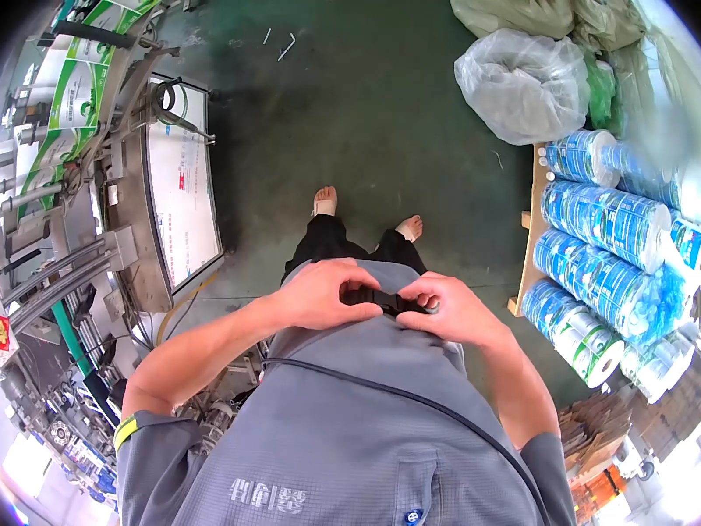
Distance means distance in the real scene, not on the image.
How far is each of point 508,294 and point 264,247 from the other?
1.54 metres

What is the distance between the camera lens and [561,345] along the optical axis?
103.2 cm

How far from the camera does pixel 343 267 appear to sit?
1.124ft

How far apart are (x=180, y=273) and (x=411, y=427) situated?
1072 mm

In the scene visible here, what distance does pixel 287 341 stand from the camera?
353 millimetres

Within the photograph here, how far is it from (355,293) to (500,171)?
4.386 feet

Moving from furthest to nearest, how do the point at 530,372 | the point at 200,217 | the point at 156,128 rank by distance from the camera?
the point at 200,217, the point at 156,128, the point at 530,372

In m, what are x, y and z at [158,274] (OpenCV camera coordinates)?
(-0.711, 0.033, 0.811)

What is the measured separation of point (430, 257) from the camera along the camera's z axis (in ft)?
4.92

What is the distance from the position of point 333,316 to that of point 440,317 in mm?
136

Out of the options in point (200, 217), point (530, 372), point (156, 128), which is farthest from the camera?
point (200, 217)

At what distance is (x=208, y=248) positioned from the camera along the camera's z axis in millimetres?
1183

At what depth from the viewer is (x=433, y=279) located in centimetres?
35.0

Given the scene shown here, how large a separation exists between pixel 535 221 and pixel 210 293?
201.7 cm

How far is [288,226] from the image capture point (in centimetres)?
143.8

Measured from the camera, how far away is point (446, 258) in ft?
4.88

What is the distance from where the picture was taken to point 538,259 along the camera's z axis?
128.4 centimetres

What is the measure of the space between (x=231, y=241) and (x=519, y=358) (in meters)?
1.52

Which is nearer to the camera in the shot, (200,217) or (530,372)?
(530,372)

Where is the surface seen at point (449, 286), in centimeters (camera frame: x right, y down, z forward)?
(12.7, 3.0, 32.9)

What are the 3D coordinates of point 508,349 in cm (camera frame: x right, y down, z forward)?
(20.2, 10.9, 28.9)
